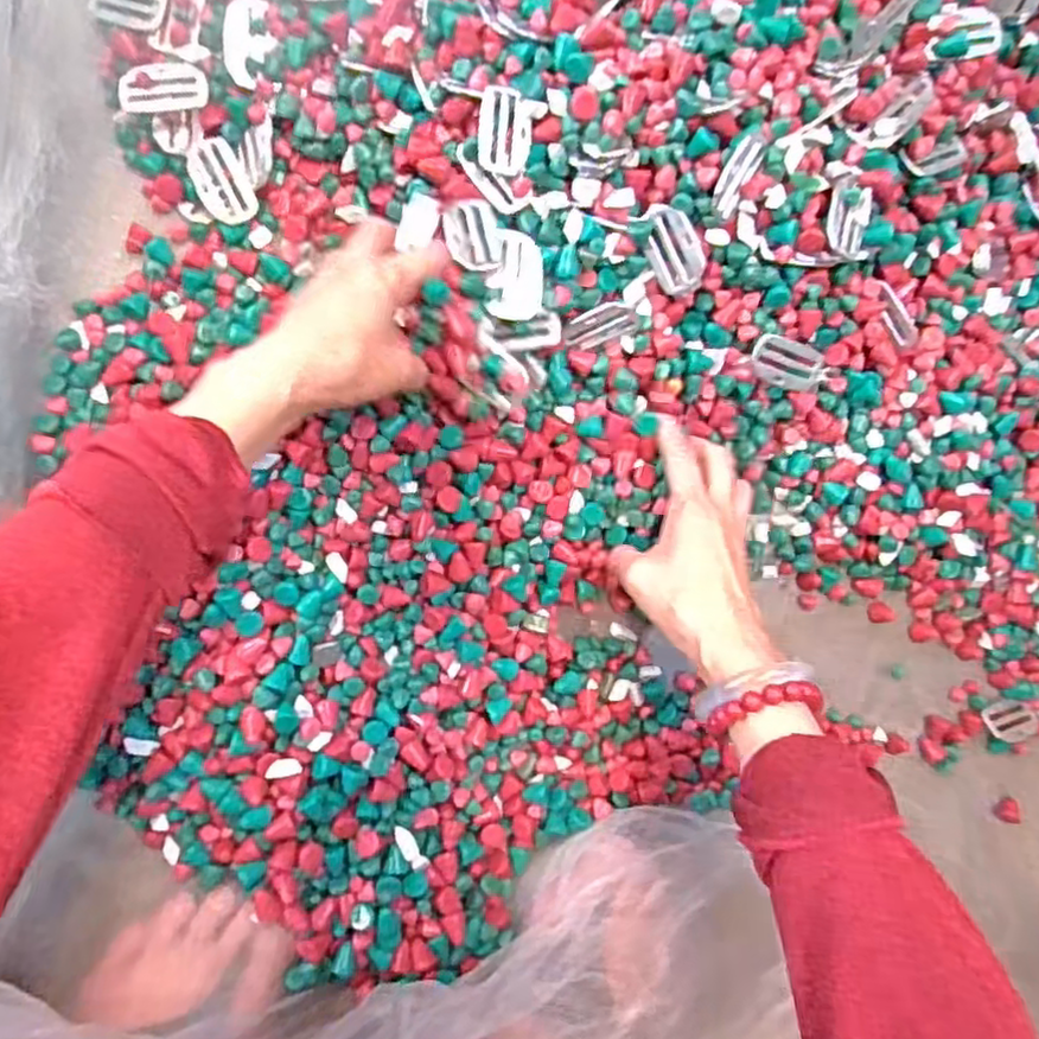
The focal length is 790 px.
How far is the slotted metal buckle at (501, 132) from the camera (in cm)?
41.9
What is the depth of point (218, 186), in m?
0.443
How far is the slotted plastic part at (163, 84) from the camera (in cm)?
43.8
